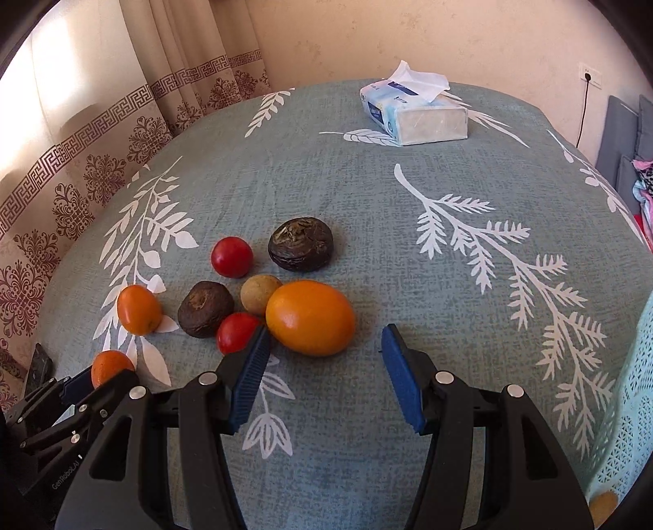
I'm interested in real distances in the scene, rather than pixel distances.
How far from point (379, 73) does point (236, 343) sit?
106.3 cm

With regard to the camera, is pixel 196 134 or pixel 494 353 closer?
pixel 494 353

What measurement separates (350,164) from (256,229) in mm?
108

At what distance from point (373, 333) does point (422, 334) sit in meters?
0.026

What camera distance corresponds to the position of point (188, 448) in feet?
0.144

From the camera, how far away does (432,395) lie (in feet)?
0.217

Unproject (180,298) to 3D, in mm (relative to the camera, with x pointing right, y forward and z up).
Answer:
(-110, 169, -23)

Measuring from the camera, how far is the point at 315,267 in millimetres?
155

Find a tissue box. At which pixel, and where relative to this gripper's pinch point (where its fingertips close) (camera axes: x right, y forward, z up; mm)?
[414,110], offset (90, 73, 193)

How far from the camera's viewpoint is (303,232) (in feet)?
0.502

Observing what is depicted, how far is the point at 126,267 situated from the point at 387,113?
32.2 cm

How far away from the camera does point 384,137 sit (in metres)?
0.251

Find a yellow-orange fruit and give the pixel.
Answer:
(310,317)

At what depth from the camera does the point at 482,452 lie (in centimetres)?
7.4

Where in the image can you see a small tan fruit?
(259, 294)

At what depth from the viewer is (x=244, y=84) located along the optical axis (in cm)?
78.5

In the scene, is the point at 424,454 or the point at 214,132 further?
the point at 214,132

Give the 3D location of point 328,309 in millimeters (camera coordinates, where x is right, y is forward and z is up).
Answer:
(2, 111, -19)

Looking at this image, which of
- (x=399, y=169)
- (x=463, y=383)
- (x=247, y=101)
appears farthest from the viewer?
(x=247, y=101)

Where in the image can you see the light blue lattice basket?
[631, 408]

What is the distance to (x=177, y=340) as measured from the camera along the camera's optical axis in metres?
0.146
